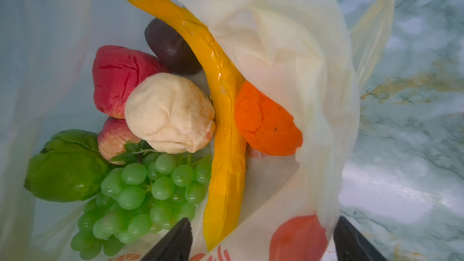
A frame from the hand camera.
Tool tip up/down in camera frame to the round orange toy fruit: up
